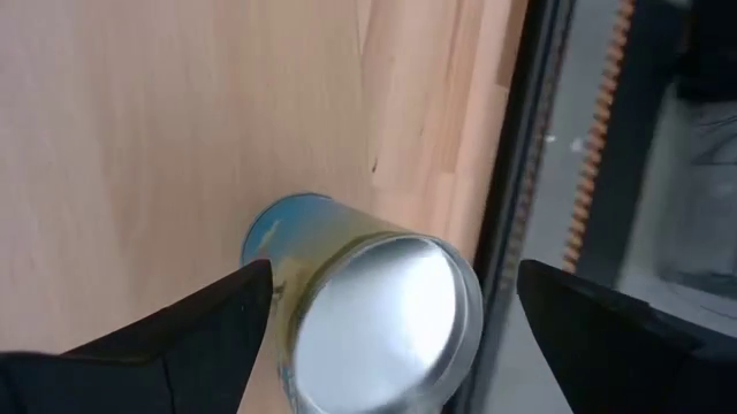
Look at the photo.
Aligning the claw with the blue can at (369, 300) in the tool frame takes 0.9 centimeters left and 1.9 centimeters down.
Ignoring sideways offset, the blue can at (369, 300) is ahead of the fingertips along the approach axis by 1.4 centimeters.
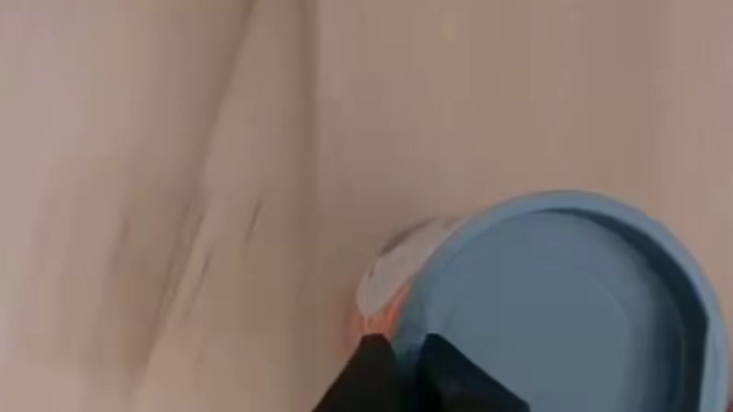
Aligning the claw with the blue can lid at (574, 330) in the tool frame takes 3.3 centimeters right and 0.2 centimeters up.
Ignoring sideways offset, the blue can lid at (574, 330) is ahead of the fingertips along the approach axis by 0.6 centimeters.
